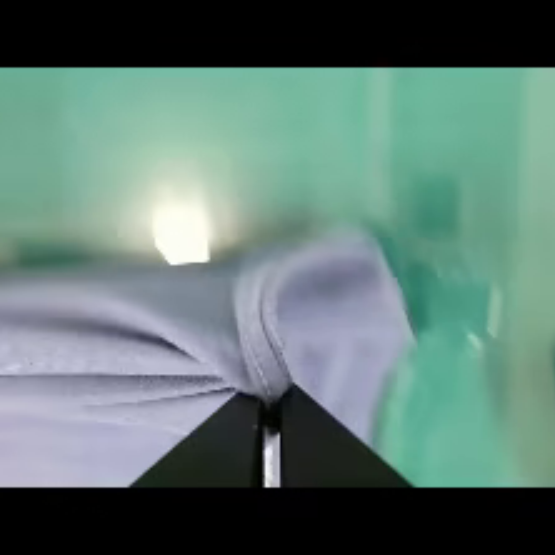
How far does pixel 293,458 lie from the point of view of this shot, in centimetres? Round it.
12
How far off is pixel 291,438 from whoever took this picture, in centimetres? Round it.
13
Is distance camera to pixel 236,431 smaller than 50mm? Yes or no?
no
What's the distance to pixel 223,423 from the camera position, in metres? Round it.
0.13
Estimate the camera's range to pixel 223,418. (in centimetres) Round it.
13
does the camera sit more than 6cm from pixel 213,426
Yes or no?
yes
